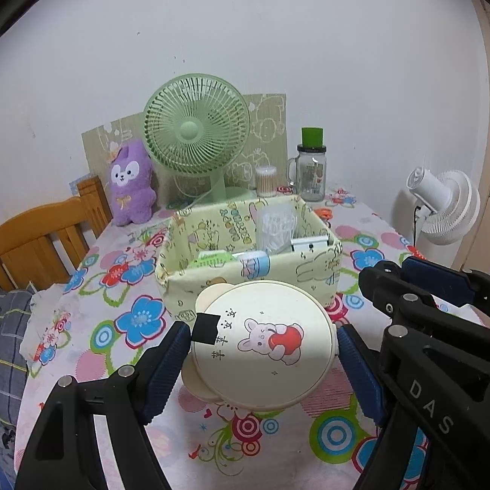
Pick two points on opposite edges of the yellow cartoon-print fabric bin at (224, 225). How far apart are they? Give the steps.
Physical size ~ 19.2 cm
Edges: (156, 267), (342, 246)
Apparent size = sqrt((342 - 156)**2 + (267 - 246)**2) = 187 px
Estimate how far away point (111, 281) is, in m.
0.360
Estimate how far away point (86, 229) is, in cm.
60.2
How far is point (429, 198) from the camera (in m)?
0.588
